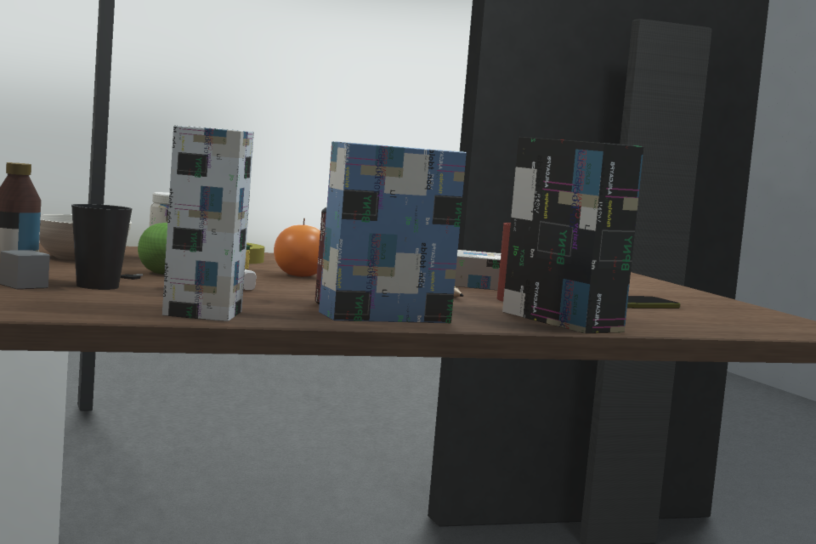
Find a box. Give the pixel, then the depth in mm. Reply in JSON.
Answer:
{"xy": [391, 233], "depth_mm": 1412}

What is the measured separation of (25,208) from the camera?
1.49 metres

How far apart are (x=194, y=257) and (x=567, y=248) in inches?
18.03

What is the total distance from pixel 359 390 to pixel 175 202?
3462 mm

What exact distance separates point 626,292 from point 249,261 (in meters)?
0.65

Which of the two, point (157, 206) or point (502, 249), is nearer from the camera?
point (502, 249)

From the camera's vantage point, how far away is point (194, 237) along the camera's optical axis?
1.33 meters

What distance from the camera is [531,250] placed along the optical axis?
5.056 feet

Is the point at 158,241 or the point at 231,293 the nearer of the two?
the point at 231,293

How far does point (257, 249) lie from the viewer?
1902mm

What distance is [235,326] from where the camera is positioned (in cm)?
130.6

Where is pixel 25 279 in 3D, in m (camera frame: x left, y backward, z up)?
(0.455, -1.445, -0.009)

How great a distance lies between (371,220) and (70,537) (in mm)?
1779

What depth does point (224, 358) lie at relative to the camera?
5.16 metres

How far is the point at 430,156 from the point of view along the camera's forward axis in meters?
1.42

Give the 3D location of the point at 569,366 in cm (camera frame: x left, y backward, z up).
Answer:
(-42.9, -322.7, -25.2)

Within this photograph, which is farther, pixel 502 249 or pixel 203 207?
pixel 502 249

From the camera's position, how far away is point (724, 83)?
10.733 ft
